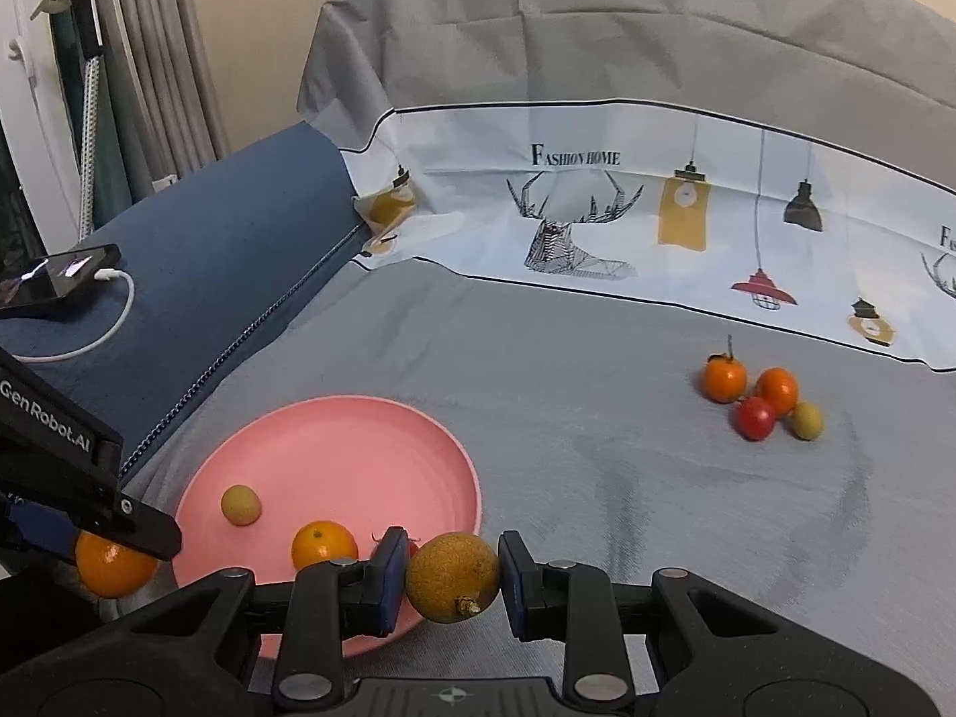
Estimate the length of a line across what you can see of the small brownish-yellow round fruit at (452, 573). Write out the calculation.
Actual size ≈ 2.4 cm
Edges: (452, 533), (452, 622)
Size in the image = 622 - 533 = 89 px
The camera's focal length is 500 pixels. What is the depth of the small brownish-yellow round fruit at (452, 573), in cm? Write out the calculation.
Distance = focal length × actual size / size in the image = 500 × 2.4 / 89 = 13.5 cm
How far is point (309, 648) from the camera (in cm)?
6.7
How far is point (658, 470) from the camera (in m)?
0.324
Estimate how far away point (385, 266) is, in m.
0.552
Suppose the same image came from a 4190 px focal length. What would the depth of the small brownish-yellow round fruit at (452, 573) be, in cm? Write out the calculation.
Distance = focal length × actual size / size in the image = 4190 × 2.4 / 89 = 113.0 cm
